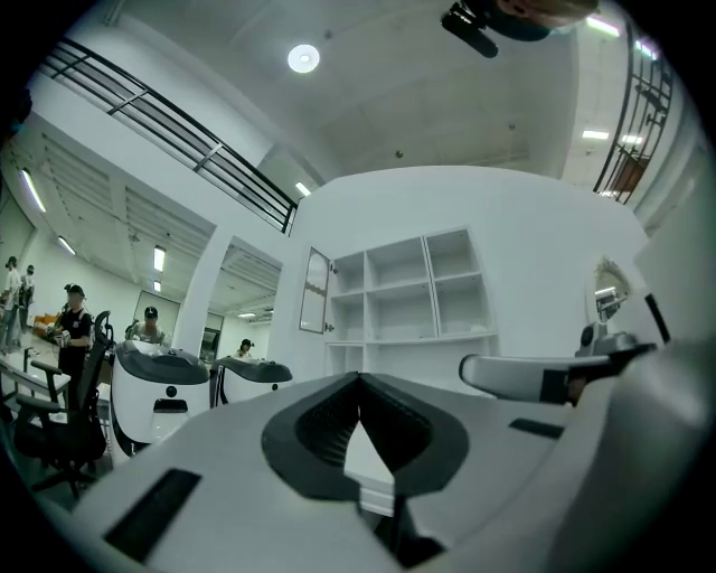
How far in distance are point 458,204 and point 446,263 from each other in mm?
580

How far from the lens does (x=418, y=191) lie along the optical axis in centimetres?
144.6

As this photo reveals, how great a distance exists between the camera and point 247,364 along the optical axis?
105.8 centimetres

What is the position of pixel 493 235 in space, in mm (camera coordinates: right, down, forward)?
(983, -386, 978)

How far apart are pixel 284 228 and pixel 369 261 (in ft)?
6.308

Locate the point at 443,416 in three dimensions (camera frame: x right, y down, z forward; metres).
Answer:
(0.034, 0.050, 0.052)

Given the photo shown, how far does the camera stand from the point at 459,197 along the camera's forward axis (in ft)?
3.961

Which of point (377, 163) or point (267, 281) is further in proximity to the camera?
point (377, 163)

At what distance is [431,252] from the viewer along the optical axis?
110.8 cm

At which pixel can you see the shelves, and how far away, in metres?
[408,290], 1.018 metres

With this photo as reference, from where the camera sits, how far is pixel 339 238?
1755 millimetres

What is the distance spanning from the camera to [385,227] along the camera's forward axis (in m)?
1.489

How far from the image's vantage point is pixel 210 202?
1369mm

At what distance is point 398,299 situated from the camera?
117.9 centimetres

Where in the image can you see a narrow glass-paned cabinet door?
(314,290)

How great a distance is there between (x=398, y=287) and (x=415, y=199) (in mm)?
999

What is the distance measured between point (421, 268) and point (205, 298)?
1.966m

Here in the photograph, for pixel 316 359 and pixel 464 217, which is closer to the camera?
pixel 464 217

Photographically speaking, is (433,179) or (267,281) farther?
(267,281)
